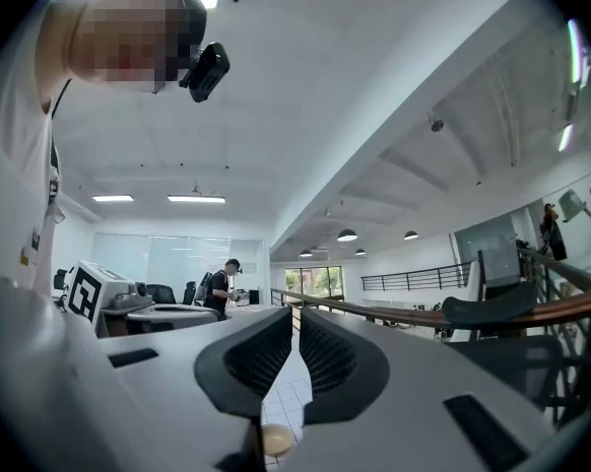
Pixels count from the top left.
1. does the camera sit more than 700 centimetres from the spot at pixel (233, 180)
No.
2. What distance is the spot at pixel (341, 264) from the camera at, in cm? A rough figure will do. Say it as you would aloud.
Seven hundred forty-two centimetres.
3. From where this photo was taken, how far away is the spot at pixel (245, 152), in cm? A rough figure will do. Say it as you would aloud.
Two hundred ninety centimetres.
